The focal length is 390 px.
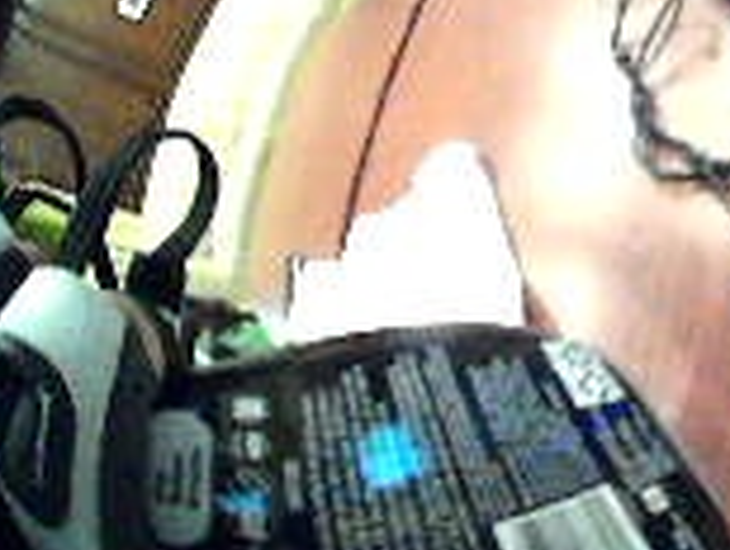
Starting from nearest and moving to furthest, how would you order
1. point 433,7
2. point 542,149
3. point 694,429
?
point 694,429
point 542,149
point 433,7

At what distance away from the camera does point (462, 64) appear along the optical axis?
351mm

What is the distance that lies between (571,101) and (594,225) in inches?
3.93

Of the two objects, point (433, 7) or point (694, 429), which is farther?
point (433, 7)

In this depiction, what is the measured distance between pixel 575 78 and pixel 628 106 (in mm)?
55

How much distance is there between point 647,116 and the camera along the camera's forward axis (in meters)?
0.175

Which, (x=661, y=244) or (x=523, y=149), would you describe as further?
(x=523, y=149)

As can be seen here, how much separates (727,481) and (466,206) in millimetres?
271

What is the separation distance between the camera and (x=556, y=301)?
24.1 cm

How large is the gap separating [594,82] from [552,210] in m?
0.103

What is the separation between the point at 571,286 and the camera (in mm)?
232

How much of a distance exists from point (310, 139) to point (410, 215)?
14.45 inches

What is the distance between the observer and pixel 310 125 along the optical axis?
0.680 metres

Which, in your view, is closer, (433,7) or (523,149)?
(523,149)

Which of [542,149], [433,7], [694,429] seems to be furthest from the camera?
[433,7]

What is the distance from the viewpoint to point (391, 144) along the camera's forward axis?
0.440m

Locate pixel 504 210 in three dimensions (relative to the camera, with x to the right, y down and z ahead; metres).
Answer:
(0.108, -0.050, 0.288)

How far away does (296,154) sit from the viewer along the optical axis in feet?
2.331

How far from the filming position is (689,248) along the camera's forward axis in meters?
0.165

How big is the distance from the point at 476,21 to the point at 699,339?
0.373m

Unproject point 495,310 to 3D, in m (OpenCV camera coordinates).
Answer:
(0.089, 0.026, 0.265)

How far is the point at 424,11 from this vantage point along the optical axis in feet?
1.483

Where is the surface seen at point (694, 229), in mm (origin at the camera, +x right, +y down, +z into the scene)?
(182, -18, 162)
